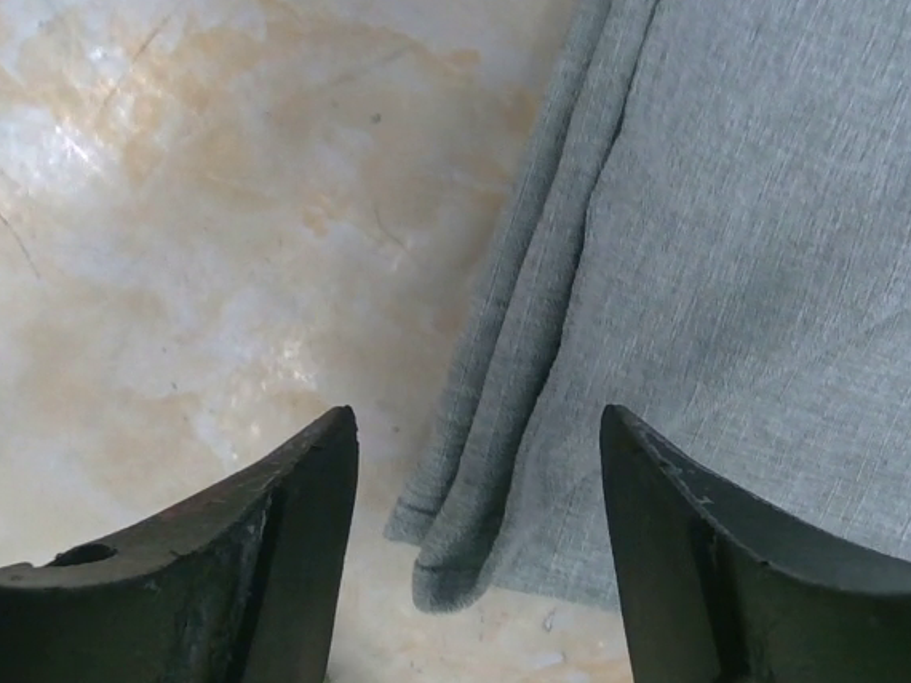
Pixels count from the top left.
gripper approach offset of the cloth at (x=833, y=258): 1.9 inches.
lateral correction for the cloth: Right.
